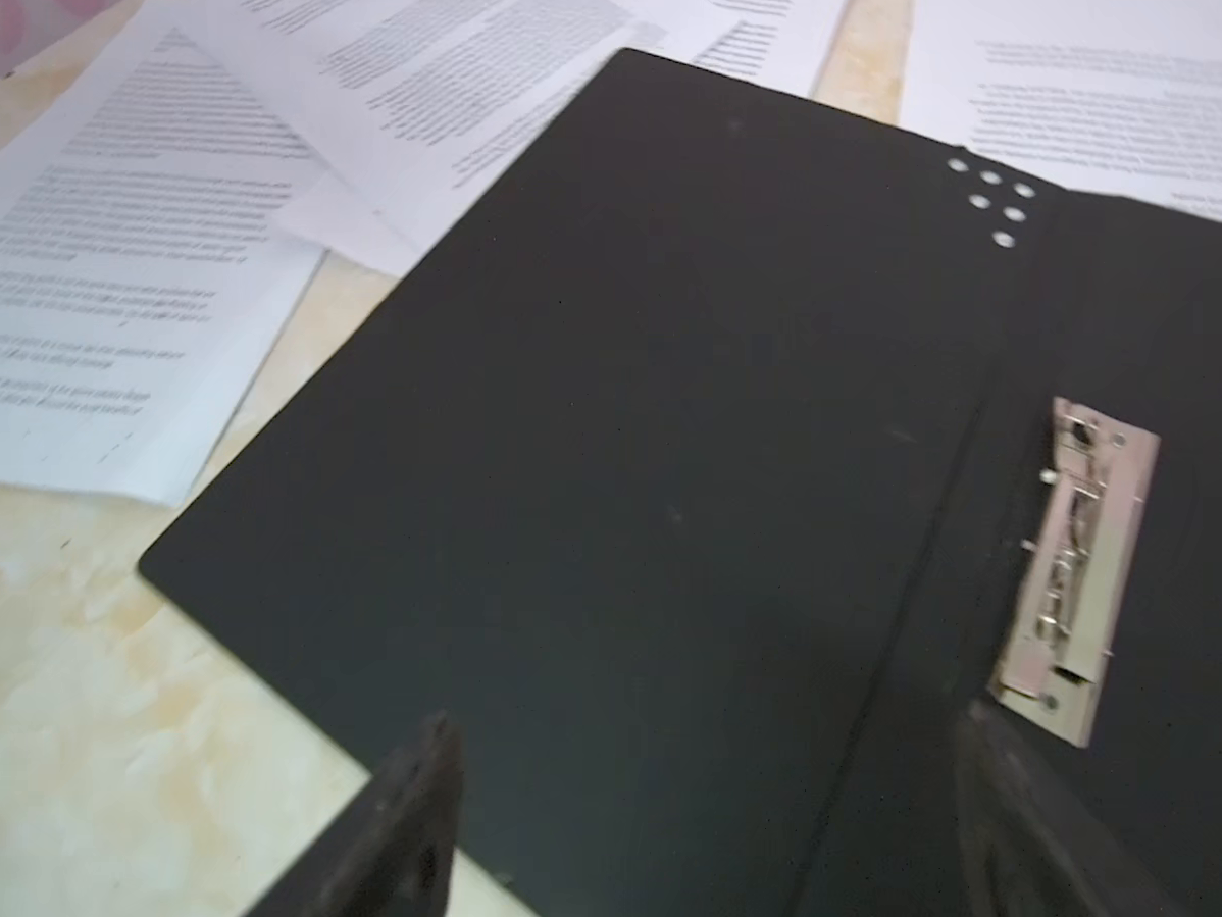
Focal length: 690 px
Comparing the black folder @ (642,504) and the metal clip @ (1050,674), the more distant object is the black folder.
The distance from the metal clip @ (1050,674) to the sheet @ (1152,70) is 28 cm.
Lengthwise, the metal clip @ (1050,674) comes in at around 10 cm.
